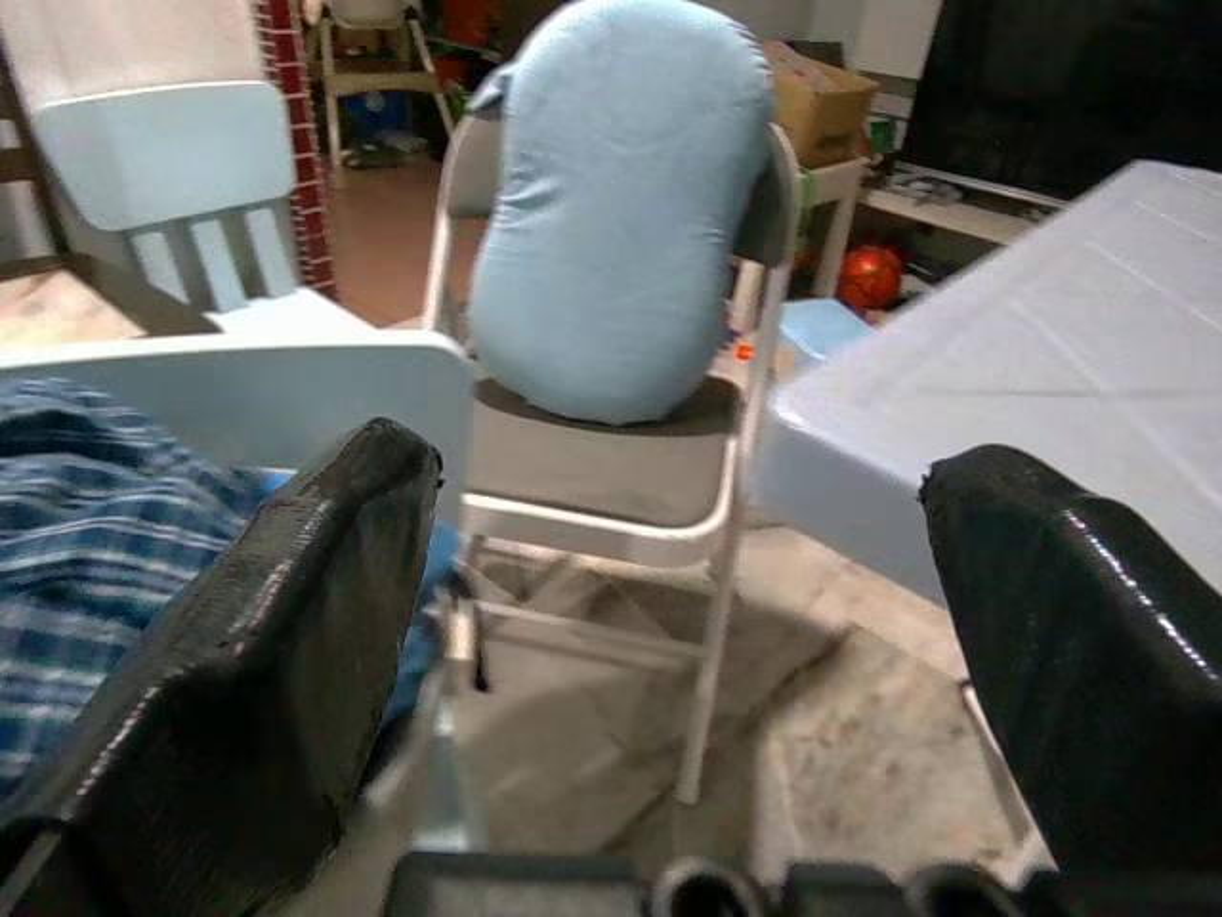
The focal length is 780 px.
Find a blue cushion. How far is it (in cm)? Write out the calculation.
Pixel: (617, 190)
Endpoints: (491, 210), (743, 214)
Apparent size = sqrt((743 - 491)^2 + (214 - 210)^2) = 252 px
Real size: about 28.6 cm
Distance = focal length * real size / apparent size = 780 * 28.6 / 252 = 88.5 cm
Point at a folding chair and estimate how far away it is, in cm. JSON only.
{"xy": [629, 461], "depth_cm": 84.9}
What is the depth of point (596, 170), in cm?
85.8
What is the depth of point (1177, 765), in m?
0.062
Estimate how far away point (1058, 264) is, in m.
0.488
